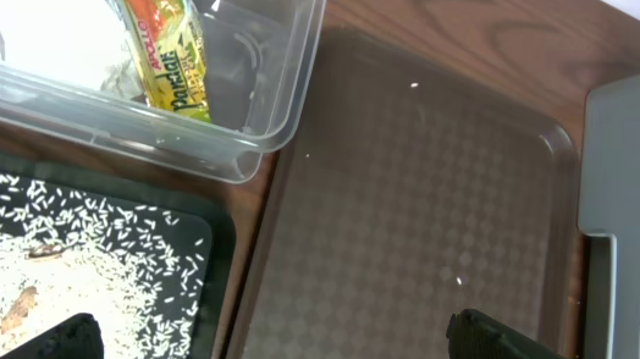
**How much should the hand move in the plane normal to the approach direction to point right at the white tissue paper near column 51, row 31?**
left by 15.0 cm, up by 5.3 cm

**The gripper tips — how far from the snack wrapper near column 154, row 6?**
24.1 cm

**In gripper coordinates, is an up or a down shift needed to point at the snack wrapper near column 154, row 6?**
up

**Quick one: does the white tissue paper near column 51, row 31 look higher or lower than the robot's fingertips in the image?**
higher

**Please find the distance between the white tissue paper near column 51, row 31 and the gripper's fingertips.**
26.9 cm

